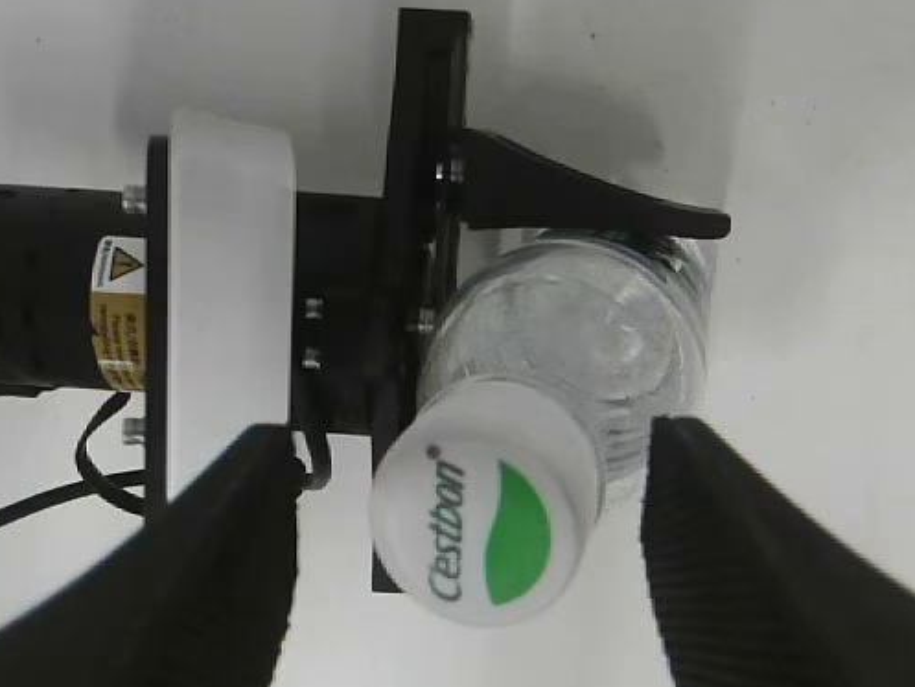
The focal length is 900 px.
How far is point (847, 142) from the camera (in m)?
0.26
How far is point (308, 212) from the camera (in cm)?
21.3
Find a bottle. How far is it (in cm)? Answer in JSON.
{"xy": [573, 341], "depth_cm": 16.9}
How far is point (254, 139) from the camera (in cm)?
15.5
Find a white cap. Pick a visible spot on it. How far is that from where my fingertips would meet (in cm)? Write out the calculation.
Where the fingertips would meet: pixel (473, 486), depth ≈ 12.1 cm
White cap: pixel (486, 489), depth ≈ 11.3 cm
Forward = object depth - fingertip depth = 11.3 - 12.1 = -0.8 cm
Right of the fingertips ≈ 0.2 cm
Down from the fingertips ≈ -0.1 cm
Total distance = sqrt(forward^2 + right^2 + down^2) = sqrt((-0.8)^2 + 0.2^2 + (-0.1)^2) = 0.8 cm
